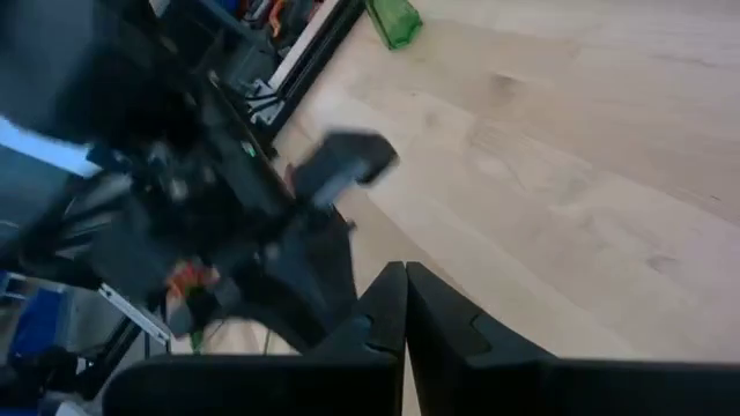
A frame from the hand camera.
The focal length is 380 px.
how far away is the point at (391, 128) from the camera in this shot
Along the camera's viewing axis, the point at (391, 128) is 469 millimeters out.
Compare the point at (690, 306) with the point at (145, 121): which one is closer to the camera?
Between the point at (690, 306) and the point at (145, 121), the lens is nearest to the point at (145, 121).
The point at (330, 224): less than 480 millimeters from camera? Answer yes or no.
Yes.
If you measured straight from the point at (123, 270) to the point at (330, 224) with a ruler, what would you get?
Going straight from the point at (123, 270) to the point at (330, 224) covers 99 millimeters.
